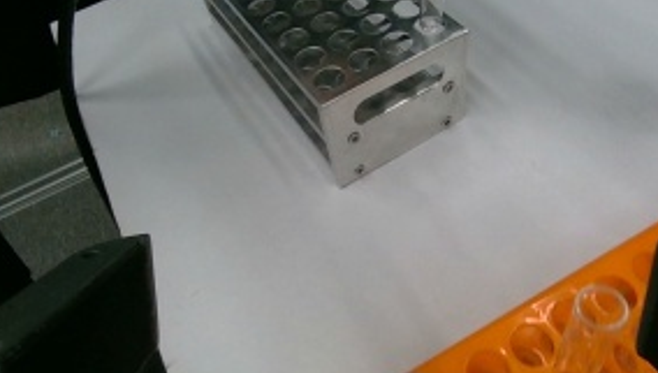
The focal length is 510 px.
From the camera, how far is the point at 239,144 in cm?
37.8

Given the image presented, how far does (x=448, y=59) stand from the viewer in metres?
0.305

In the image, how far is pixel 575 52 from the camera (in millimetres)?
374

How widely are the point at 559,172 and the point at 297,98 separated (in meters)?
0.173

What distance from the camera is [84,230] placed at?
48.51 inches

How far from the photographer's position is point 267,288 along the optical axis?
0.992 ft

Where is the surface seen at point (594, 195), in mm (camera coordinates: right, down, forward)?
(160, 6, 299)

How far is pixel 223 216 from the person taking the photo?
34.0 centimetres

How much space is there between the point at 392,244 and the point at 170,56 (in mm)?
278

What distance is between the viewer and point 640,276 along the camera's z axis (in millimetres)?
220

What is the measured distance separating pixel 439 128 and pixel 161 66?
0.833ft

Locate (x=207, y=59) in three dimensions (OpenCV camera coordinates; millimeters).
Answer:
(-105, -110, 446)

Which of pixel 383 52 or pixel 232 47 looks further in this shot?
pixel 232 47

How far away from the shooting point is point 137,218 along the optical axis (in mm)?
352

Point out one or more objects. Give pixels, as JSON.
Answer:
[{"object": "open clear tube without cap", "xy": [582, 341]}]

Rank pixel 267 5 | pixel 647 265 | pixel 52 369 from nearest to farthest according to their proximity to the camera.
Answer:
pixel 52 369 < pixel 647 265 < pixel 267 5

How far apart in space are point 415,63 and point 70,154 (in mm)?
1338

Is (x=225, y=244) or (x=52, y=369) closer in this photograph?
(x=52, y=369)
